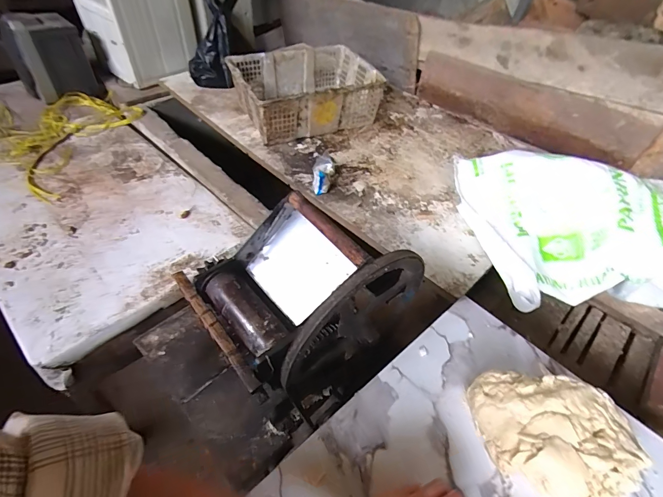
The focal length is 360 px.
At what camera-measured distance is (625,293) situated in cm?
80.0

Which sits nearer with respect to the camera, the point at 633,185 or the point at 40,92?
the point at 633,185

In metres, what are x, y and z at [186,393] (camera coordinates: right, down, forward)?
(-0.266, 0.266, 0.658)

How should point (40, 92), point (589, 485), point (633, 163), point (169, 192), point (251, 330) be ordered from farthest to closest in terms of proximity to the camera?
point (40, 92) > point (633, 163) > point (169, 192) > point (251, 330) > point (589, 485)

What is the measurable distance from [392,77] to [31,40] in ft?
4.252

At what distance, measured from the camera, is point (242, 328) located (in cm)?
49.5

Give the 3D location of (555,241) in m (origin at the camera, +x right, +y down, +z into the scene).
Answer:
(0.529, -0.017, 0.848)

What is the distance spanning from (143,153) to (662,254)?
140.7 centimetres

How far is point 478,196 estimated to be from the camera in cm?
92.2

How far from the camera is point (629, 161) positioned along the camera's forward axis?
115.8cm

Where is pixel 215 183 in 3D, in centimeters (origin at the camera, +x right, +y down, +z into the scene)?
(-35.3, -19.8, 109.2)

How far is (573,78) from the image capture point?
116.3 centimetres

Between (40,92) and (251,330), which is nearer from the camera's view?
(251,330)

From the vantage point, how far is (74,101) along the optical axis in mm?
1300

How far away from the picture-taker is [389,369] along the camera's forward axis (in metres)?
0.474

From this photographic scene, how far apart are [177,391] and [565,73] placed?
1431 millimetres

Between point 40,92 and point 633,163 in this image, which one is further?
point 40,92

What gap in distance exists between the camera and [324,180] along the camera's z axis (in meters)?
0.997

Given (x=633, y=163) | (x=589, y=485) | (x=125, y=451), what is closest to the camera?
(x=125, y=451)

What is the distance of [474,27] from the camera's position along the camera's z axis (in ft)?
4.126

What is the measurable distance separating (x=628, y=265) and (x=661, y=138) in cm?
62.5

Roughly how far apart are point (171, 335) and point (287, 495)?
18.07 inches

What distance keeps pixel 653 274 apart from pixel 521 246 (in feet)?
0.818
